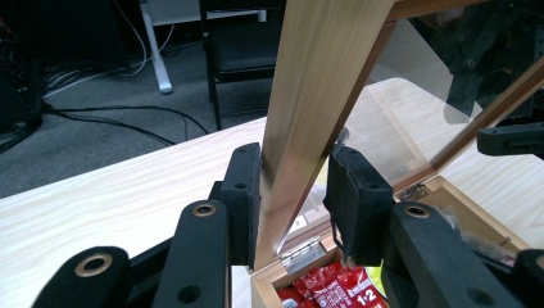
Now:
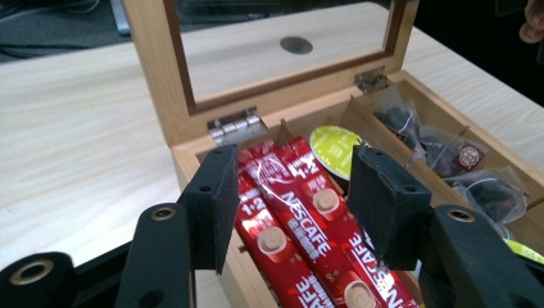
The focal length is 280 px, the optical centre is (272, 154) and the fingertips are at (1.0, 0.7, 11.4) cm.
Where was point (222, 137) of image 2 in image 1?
[289, 261]
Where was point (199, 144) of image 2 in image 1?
[273, 272]
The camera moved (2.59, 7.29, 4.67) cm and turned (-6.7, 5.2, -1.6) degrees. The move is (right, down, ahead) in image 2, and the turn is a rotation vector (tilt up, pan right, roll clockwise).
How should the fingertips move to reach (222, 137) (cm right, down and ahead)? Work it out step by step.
Same point in image 1: (289, 261)
Lens distortion: small
Without the rotation = (289, 261) rotated by (6.7, -5.2, 1.6) degrees = (261, 225)
Parallax in y = 225 - 137 = 88 px
Pixels from centre = 225 - 154 = 71 px
Depth = (focal length · move down - pixels from centre · move ahead) / parallax = (280 · 7.29 - 71 · 4.67) / 88 = (2041.2 - 331.57) / 88 = 1709.63 / 88 = 19.4 cm
Right of the camera = (x - centre x) · depth / focal length = (222 - 272) · 19.4 / 280 = -3.5 cm
Down from the camera = (y - centre y) · depth / focal length = (137 - 154) · 19.4 / 280 = -1.2 cm
From the fingertips = (right, down, depth) - fingertips = (-3.5, -1.2, 19.4) - (1.0, 0.7, 11.4) = (-4.5, -1.9, 8.0) cm
Is that point where the fingertips would close? no
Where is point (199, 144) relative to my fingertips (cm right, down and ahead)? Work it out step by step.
Same point in image 1: (273, 272)
Lens distortion: small
Without the rotation = (273, 272) rotated by (6.7, -5.2, 1.6) degrees = (245, 235)
Parallax in y = 235 - 144 = 91 px
Pixels from centre = 235 - 154 = 81 px
Depth = (focal length · move down - pixels from centre · move ahead) / parallax = (280 · 7.29 - 81 · 4.67) / 91 = (2041.2 - 378.27) / 91 = 1662.93 / 91 = 18.3 cm
Right of the camera = (x - centre x) · depth / focal length = (199 - 272) · 18.3 / 280 = -4.8 cm
Down from the camera = (y - centre y) · depth / focal length = (144 - 154) · 18.3 / 280 = -0.7 cm
From the fingertips = (right, down, depth) - fingertips = (-4.8, -0.7, 18.3) - (1.0, 0.7, 11.4) = (-5.8, -1.4, 6.9) cm
Is that point where the fingertips would close? no
